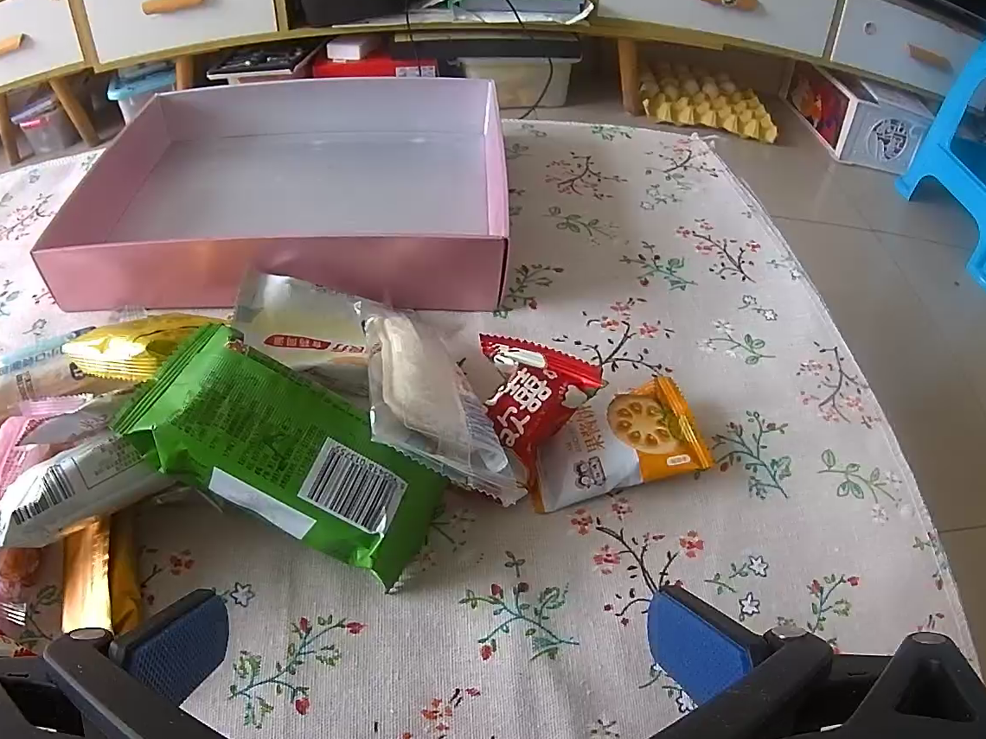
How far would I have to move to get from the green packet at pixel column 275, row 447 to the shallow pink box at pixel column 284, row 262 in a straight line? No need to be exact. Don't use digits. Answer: One hundred twenty-eight millimetres
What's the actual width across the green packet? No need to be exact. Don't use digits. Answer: Forty-eight millimetres
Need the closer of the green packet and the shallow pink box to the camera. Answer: The green packet
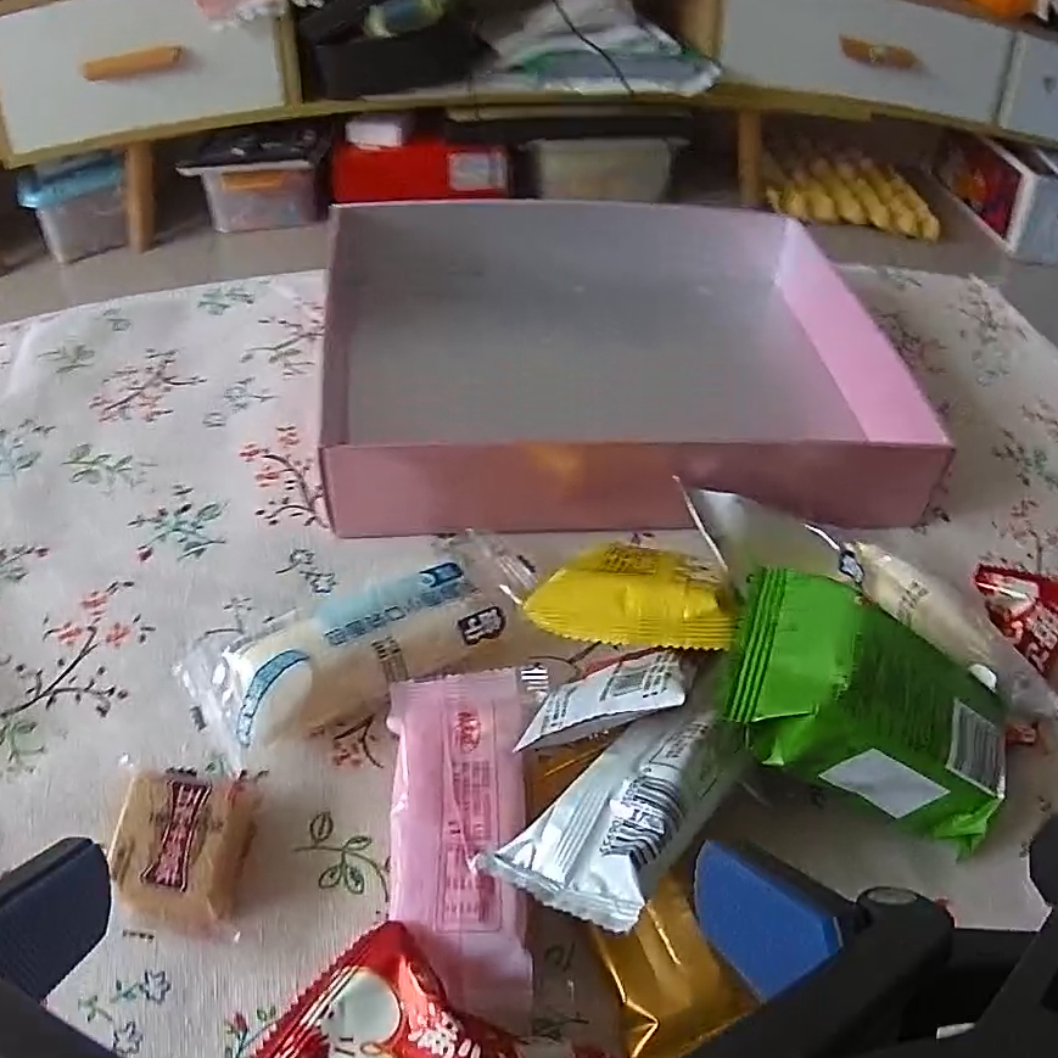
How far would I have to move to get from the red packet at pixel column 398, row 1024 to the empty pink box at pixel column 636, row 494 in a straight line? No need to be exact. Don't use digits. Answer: Two hundred six millimetres
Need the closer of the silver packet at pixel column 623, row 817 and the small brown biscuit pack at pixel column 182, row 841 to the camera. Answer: The silver packet
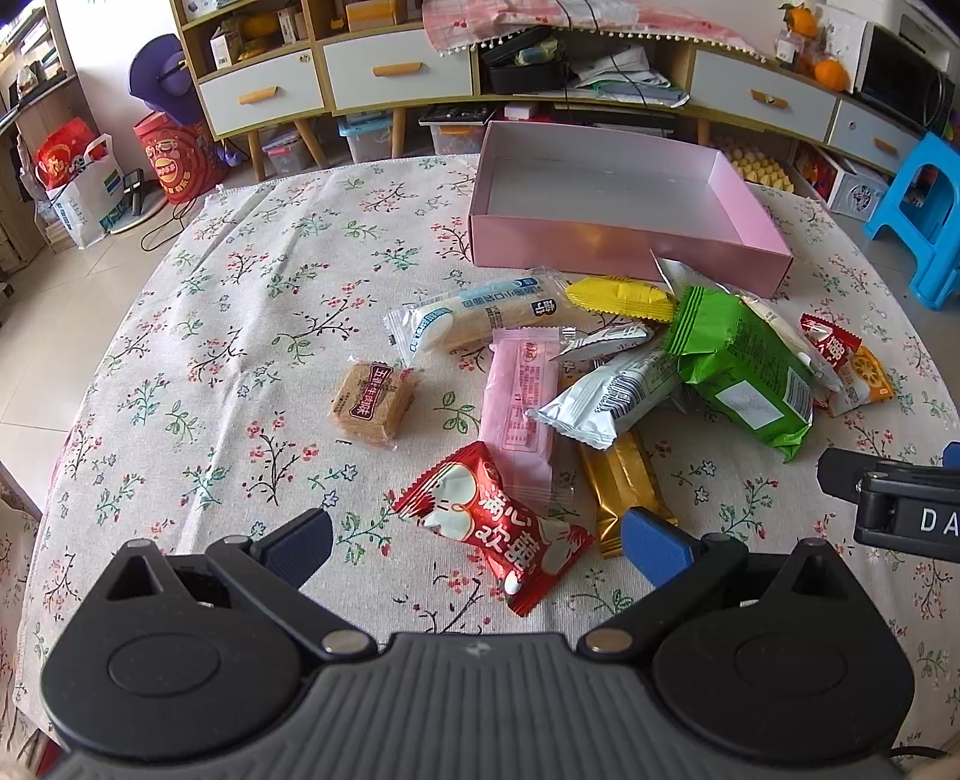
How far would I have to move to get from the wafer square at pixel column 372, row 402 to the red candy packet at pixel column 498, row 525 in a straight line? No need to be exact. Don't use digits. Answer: Ninety-six millimetres
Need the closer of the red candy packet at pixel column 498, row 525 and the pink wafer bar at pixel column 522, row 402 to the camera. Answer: The red candy packet
